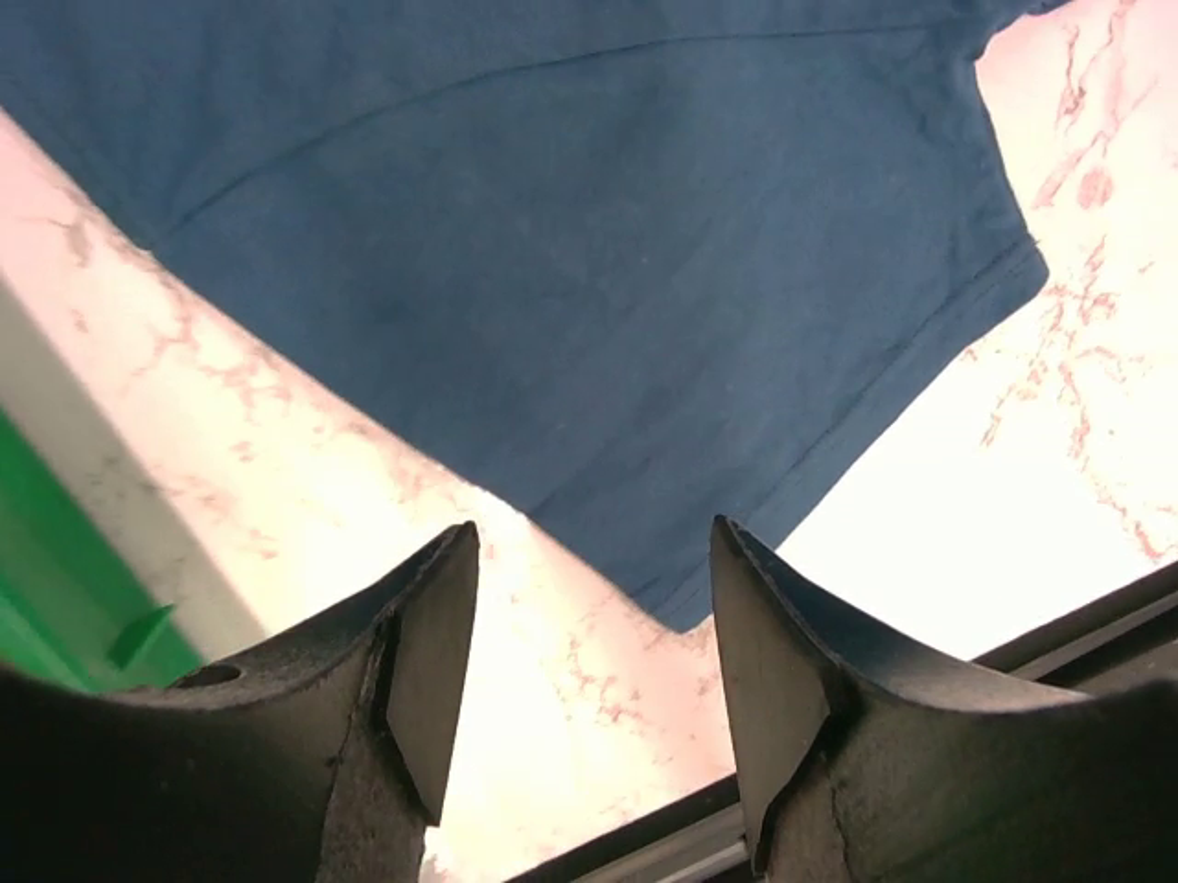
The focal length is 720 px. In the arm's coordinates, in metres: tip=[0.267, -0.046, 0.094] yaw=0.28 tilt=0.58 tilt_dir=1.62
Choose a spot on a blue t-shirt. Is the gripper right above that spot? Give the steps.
Blue t-shirt: pixel (635, 256)
Going straight down, the gripper lands at: (554, 421)
Gap right in the picture ≈ 0.026 m
Gap up in the picture ≈ 0.051 m
Picture right, in the arm's axes = (cos(yaw), sin(yaw)) = (cos(0.28), sin(0.28)) = (0.961, 0.276)
Picture up, in the arm's axes = (-sin(yaw), cos(yaw)) = (-0.276, 0.961)
Move = gap right * picture right + gap up * picture up = 0.026 * (0.961, 0.276) + 0.051 * (-0.276, 0.961) = (0.011, 0.056) m
Target = tip + move = (0.267, -0.046) + (0.011, 0.056) = (0.278, 0.010) m
Distance to move = sqrt(0.011^2 + 0.056^2) = 0.057 m
Lined up (within 0.02 m)? 0.057 >= 0.02, so no
